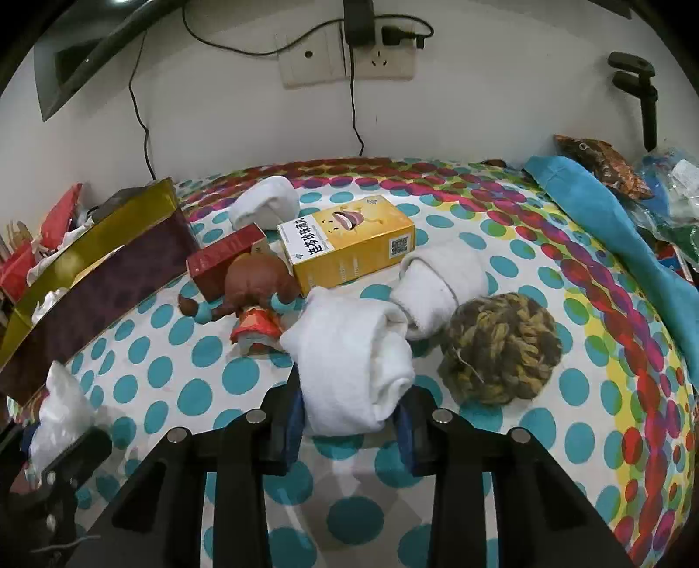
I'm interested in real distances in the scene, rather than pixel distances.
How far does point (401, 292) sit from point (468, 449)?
0.290ft

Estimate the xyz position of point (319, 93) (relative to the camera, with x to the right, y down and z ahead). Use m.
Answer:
(-0.039, -0.268, 0.281)

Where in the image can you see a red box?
(227,259)

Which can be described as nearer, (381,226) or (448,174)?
(381,226)

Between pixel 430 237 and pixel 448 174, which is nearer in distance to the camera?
pixel 430 237

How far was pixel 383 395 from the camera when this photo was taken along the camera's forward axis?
88 mm

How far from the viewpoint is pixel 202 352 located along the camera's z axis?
0.508 ft

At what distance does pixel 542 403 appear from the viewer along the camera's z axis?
110 millimetres

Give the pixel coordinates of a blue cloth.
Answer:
(612,236)

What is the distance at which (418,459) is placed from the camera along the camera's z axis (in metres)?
0.065

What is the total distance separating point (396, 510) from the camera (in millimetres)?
89

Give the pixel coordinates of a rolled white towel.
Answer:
(354, 367)

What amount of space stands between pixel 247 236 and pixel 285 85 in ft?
0.839

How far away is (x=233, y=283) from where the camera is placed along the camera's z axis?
14.4 centimetres

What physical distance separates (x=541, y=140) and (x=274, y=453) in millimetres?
453

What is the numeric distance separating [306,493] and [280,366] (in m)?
0.072

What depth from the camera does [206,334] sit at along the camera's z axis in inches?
6.49

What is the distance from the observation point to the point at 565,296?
15.3 centimetres

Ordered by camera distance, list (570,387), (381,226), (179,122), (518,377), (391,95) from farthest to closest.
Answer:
(179,122)
(391,95)
(381,226)
(570,387)
(518,377)

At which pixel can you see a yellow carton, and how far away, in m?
(344, 244), 0.164 m

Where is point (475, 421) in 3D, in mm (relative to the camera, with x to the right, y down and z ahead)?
(62, 62, 112)

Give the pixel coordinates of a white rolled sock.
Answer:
[441,284]

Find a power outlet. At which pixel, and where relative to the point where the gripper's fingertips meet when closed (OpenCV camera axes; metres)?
(370, 68), offset (0.026, -0.319, 0.115)
